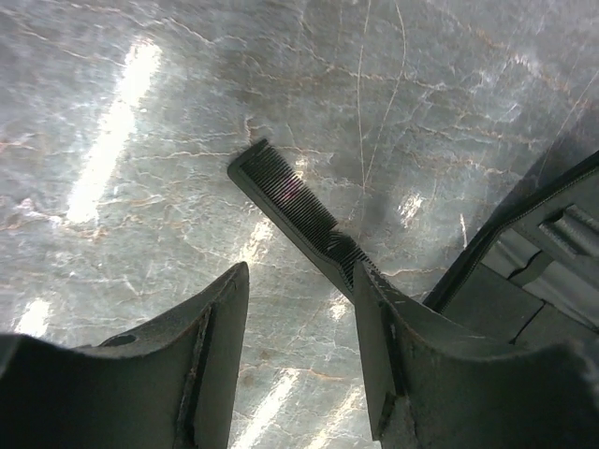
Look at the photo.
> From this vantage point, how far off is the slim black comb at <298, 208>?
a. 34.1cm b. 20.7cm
b
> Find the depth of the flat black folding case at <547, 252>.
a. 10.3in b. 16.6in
a
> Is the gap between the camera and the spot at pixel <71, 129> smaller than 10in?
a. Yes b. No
a
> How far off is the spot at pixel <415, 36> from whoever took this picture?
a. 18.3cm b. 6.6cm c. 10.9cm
a
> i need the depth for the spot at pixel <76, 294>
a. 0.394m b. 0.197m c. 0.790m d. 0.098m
b
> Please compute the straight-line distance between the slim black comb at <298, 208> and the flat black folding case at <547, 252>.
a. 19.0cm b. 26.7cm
a
